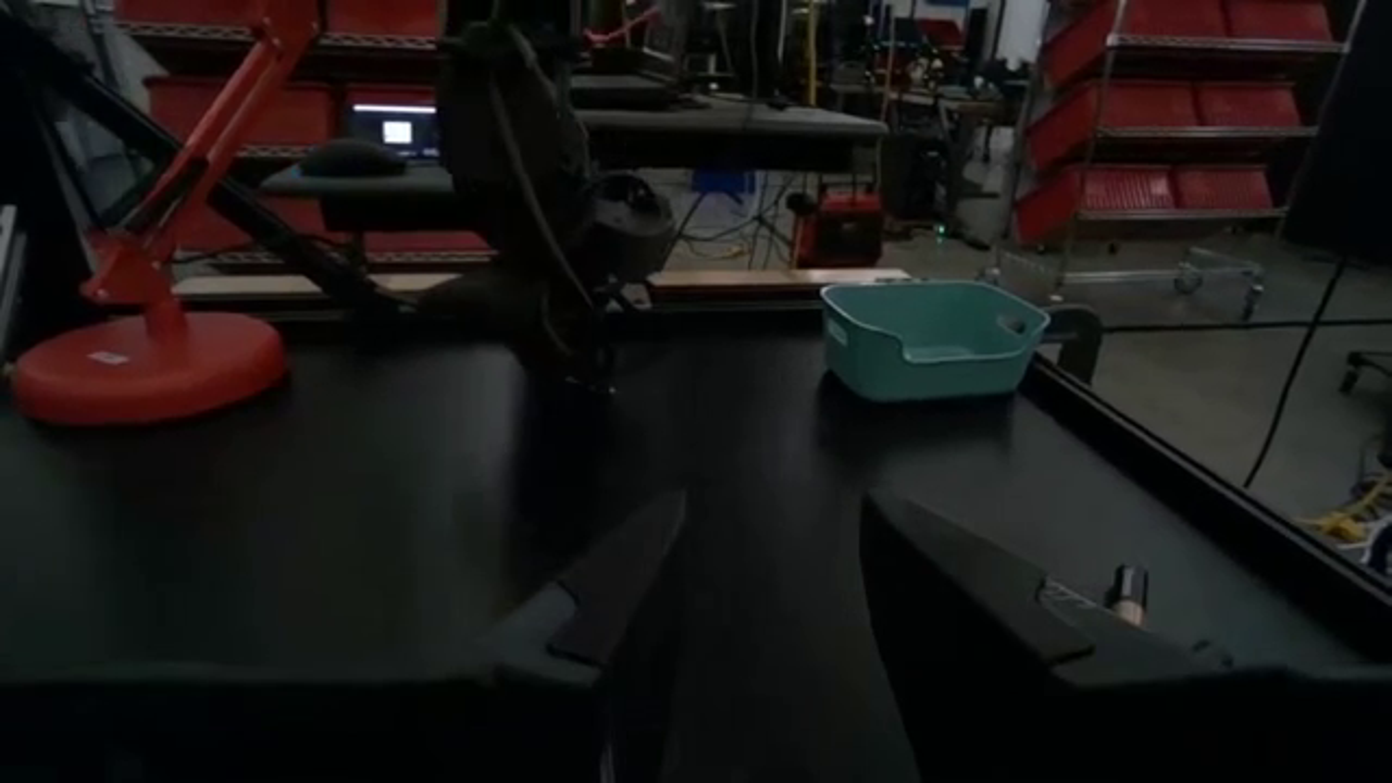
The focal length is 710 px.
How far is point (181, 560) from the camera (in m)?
0.33
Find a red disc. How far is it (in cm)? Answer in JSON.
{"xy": [103, 377], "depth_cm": 42.2}
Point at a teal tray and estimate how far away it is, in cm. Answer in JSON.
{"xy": [929, 340], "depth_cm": 59.0}
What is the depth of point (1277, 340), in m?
3.02
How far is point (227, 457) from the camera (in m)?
0.40
